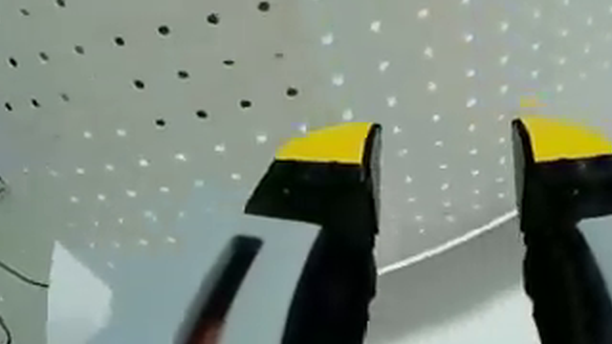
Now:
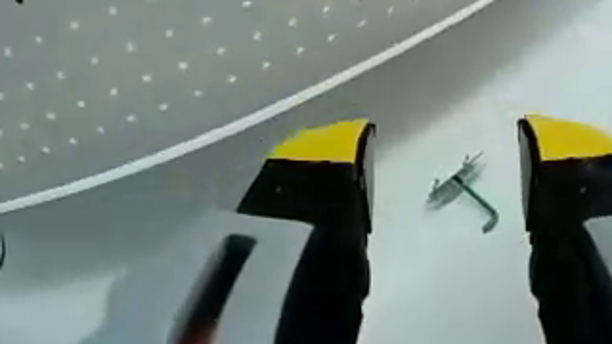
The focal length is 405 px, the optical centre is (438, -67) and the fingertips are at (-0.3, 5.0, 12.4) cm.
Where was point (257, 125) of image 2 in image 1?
[405, 262]
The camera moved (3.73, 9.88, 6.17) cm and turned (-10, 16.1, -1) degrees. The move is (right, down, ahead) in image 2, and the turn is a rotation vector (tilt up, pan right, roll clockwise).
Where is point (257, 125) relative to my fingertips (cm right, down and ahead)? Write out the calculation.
In image 1: (405, 262)
Lens distortion: too large to triangulate
Depth by eye ≈ 24.5 cm
Right of the camera ≈ -13.0 cm
Down from the camera ≈ 13.7 cm
From the fingertips = (right, down, depth) − fingertips = (-13.0, 13.7, 24.5) − (-0.3, 5.0, 12.4) = (-12.7, 8.7, 12.1) cm
Between the fingers? no
